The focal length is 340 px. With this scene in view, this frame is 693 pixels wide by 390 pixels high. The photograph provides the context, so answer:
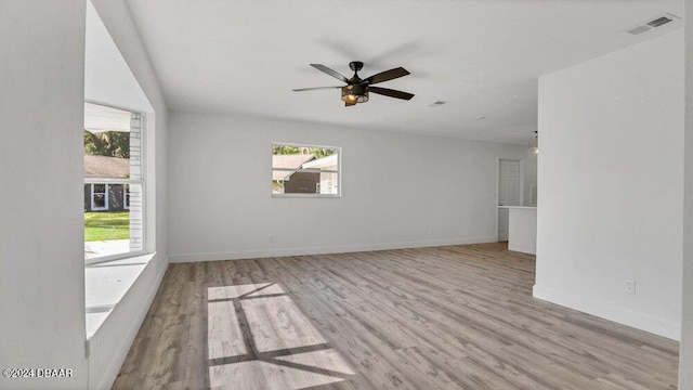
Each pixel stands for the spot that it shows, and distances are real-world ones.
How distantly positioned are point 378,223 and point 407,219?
0.71 meters

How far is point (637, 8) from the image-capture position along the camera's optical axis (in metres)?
2.36

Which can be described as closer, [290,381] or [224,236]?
[290,381]

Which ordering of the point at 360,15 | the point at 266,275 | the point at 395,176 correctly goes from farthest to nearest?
the point at 395,176
the point at 266,275
the point at 360,15

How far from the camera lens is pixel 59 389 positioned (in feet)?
4.14

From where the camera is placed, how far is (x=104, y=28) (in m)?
1.89

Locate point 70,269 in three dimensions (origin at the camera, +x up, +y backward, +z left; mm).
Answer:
(-308, -1432, 1146)

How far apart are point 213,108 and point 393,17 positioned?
3616 millimetres

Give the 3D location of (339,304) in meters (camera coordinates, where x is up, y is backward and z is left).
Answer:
(-1.11, -3.48, 0.07)

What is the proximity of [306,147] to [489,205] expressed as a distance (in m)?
4.69

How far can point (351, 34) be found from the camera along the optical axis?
109 inches

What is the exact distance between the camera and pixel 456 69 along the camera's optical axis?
357cm

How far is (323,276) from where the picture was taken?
4.66m

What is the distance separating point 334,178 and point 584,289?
4.41 m

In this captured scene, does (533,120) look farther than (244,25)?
Yes

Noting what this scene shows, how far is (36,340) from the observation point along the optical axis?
1.13 metres

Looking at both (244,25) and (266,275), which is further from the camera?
(266,275)

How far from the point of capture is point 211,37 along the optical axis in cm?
287

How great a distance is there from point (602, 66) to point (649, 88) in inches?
18.4

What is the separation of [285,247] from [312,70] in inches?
137

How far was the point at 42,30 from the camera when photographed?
118cm

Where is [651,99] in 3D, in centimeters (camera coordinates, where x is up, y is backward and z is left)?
(79, -284, -251)

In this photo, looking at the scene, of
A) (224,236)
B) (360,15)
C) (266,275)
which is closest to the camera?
(360,15)
